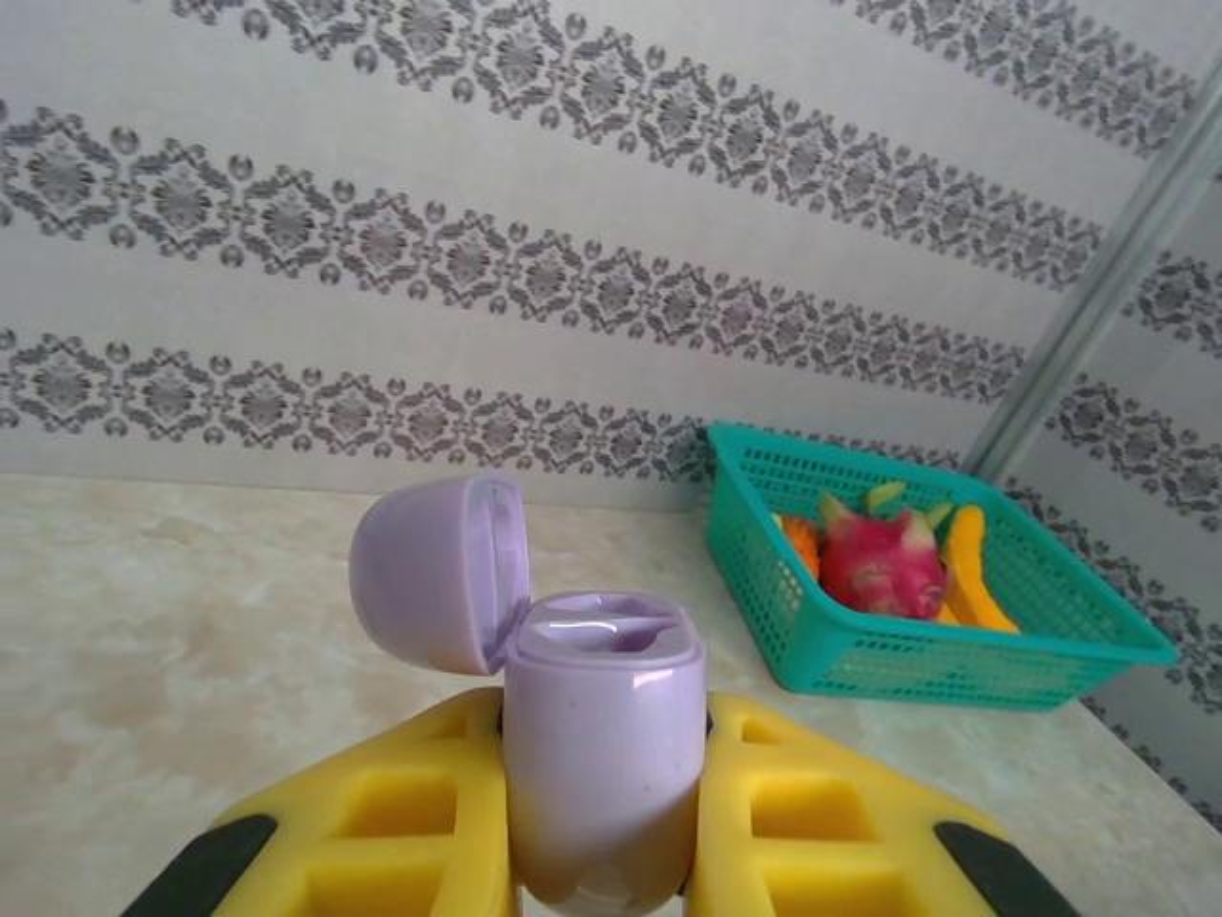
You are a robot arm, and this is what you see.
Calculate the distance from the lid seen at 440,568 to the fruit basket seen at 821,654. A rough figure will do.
19 inches.
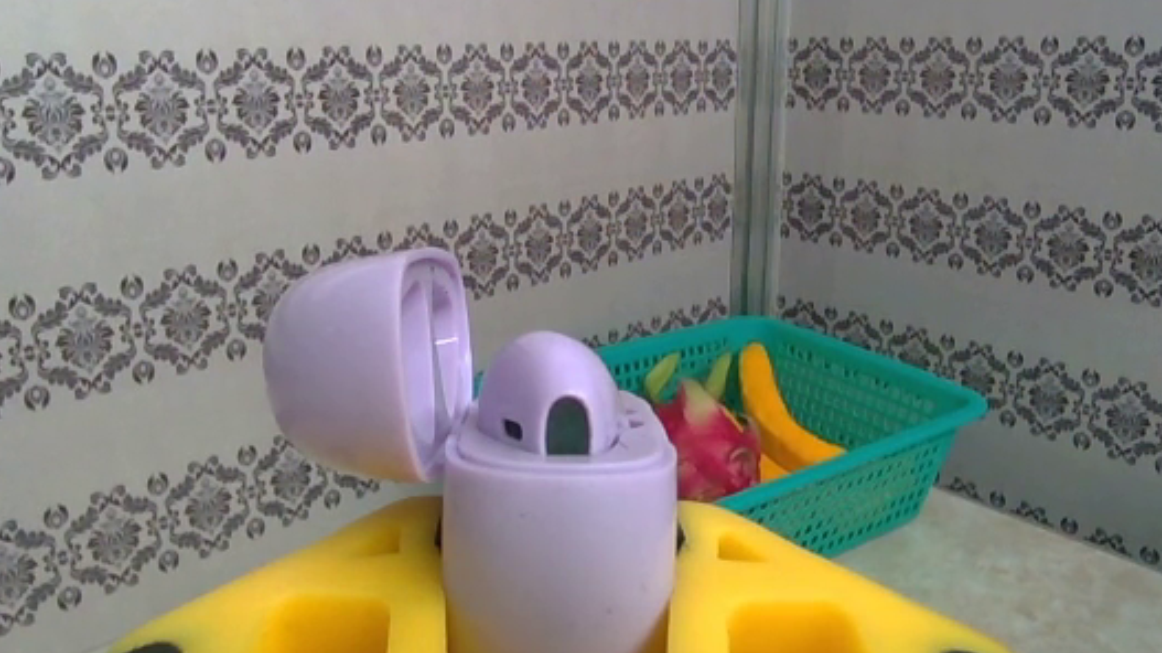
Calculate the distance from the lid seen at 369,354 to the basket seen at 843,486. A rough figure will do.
23 inches.
